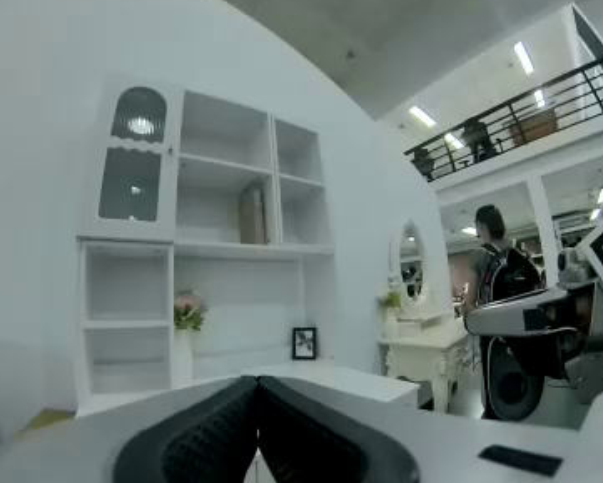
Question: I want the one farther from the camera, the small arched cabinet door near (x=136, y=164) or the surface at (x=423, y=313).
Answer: Probably the surface at (x=423, y=313).

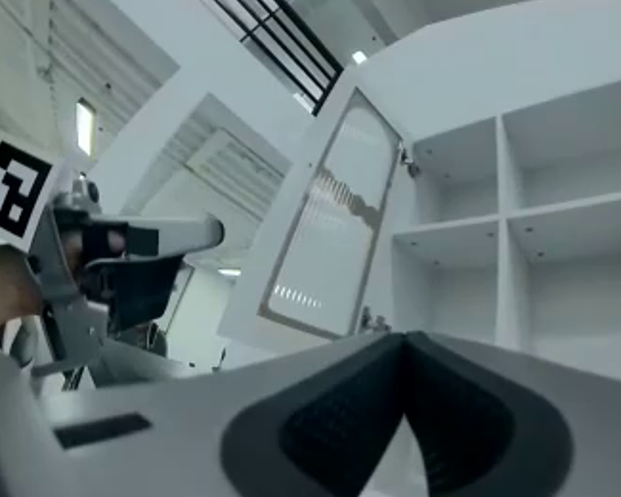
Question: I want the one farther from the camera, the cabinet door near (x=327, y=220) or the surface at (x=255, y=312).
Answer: Probably the cabinet door near (x=327, y=220).

